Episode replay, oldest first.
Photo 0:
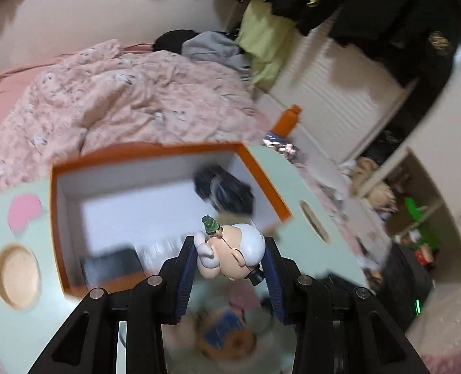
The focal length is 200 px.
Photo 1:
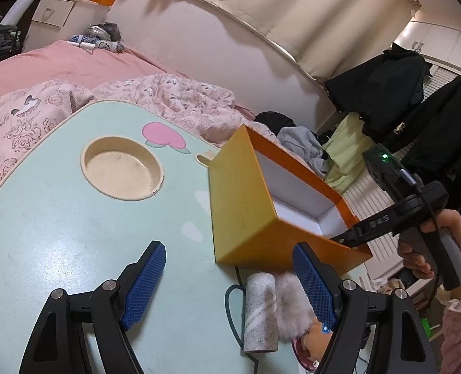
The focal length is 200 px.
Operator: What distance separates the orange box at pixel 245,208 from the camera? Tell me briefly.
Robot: It's 0.147 metres away.
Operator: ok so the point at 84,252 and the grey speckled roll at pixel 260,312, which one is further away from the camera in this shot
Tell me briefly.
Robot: The grey speckled roll at pixel 260,312.
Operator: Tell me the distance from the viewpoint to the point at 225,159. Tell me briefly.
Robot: About 0.212 metres.
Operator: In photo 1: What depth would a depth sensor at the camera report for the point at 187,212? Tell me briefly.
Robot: Approximately 0.172 metres.
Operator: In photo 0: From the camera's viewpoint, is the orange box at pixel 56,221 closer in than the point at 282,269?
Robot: no
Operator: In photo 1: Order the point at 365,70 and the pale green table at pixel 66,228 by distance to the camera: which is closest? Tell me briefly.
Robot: The pale green table at pixel 66,228 is in front.
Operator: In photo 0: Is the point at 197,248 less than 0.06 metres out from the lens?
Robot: no
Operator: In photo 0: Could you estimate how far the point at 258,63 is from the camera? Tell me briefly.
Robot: 0.887 metres from the camera.
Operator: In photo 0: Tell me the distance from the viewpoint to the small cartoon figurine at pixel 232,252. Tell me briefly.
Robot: About 0.103 metres from the camera.
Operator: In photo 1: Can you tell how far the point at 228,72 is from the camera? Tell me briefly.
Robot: Roughly 1.197 metres from the viewpoint.
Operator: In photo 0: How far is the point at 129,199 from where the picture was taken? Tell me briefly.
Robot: Estimated at 0.224 metres.
